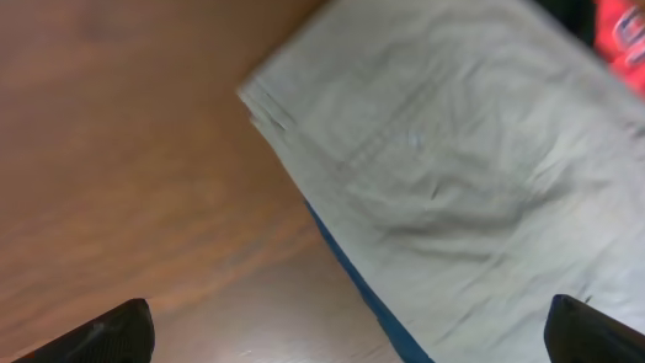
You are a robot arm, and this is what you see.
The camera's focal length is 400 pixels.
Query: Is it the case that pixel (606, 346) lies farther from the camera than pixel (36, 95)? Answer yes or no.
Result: No
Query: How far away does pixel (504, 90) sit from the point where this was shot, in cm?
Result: 33.1
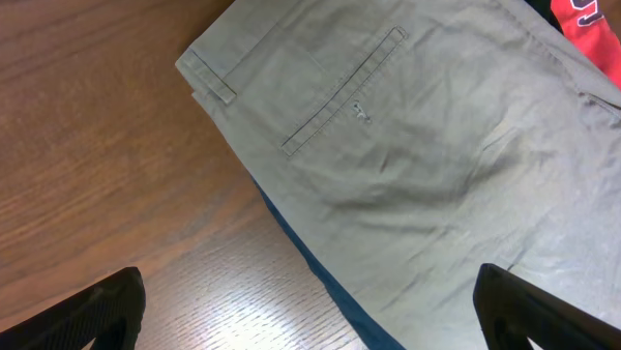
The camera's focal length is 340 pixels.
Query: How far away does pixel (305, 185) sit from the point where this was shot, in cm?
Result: 27.5
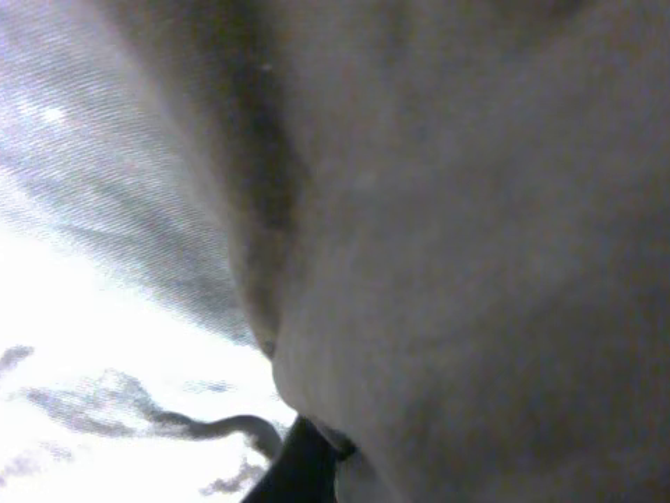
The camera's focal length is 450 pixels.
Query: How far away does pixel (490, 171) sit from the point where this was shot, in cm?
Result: 6.7
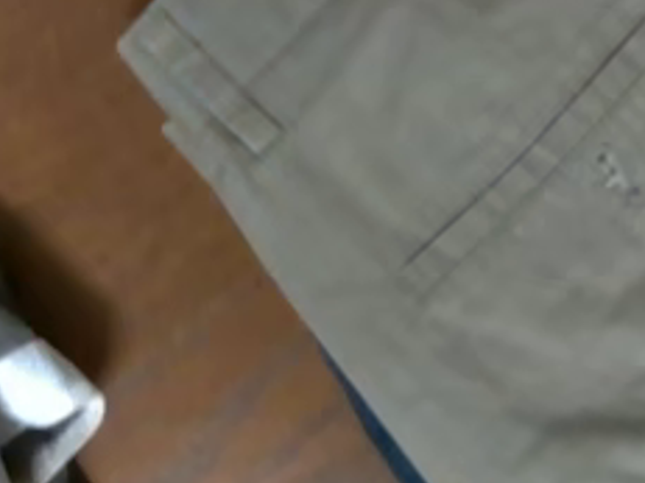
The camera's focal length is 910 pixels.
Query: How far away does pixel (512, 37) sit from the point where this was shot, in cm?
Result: 27.2
